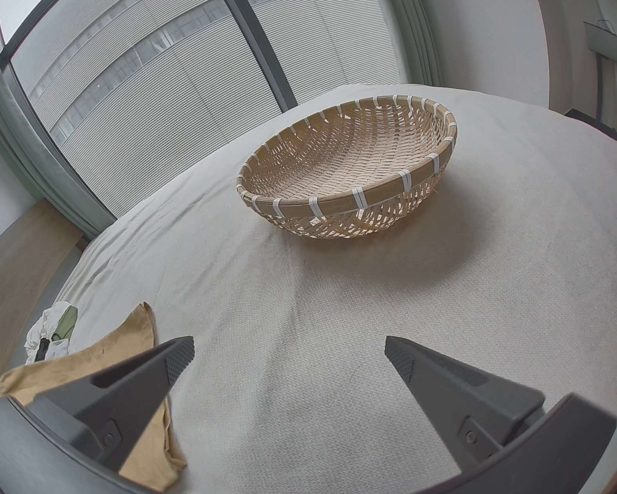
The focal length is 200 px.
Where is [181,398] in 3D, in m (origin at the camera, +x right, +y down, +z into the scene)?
(-0.125, 0.158, 0.156)

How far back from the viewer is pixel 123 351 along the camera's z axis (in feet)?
0.727

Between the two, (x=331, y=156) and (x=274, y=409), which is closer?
(x=274, y=409)

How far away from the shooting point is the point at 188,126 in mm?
923

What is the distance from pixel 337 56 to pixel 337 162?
3.595 feet

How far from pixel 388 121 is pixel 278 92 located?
97.4cm

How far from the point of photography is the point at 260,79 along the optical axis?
36.51 inches

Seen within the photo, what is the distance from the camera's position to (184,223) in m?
0.445

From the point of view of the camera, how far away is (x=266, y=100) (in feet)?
3.313

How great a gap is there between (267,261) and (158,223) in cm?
50.1

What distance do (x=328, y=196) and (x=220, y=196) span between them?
1.329 feet

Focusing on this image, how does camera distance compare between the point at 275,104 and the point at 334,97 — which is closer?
the point at 334,97

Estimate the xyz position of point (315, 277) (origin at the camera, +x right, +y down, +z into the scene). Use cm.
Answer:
(0.7, 3.2, 20.9)

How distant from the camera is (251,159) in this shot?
28.7cm

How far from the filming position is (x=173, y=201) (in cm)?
62.0

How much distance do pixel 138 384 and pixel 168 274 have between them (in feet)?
1.108

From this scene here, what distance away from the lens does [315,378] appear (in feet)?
0.472

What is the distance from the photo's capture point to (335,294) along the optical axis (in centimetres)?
19.0

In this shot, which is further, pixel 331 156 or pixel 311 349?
pixel 331 156

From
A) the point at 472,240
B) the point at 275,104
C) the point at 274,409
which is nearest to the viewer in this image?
the point at 274,409

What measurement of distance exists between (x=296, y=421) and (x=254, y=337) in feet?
0.279

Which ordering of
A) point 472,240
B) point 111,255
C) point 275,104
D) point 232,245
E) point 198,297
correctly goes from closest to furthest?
point 472,240
point 198,297
point 232,245
point 111,255
point 275,104

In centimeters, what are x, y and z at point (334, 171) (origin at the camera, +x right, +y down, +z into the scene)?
(4.4, -12.0, 31.5)
